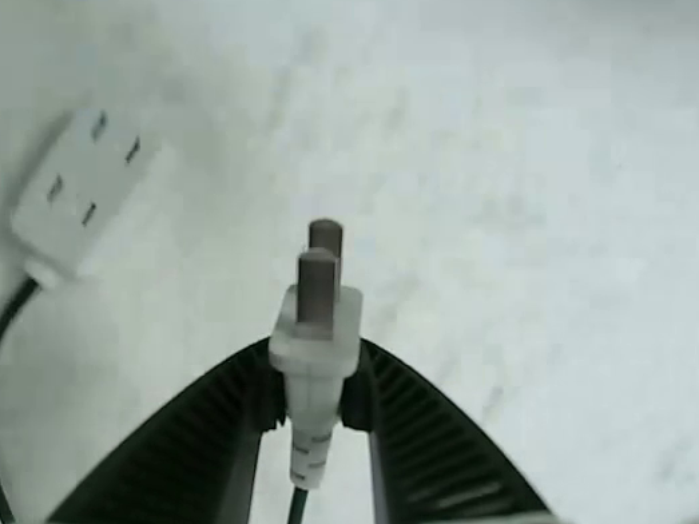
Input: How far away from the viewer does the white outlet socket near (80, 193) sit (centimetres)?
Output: Around 18 centimetres.
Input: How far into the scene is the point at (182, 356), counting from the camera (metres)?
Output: Around 0.19 metres.
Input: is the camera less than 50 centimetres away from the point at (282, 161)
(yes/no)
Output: Yes.
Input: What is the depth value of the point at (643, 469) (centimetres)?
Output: Around 21 centimetres.
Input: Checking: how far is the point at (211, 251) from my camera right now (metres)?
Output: Around 0.19 metres.
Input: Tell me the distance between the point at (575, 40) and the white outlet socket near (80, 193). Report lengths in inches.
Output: Around 6 inches.
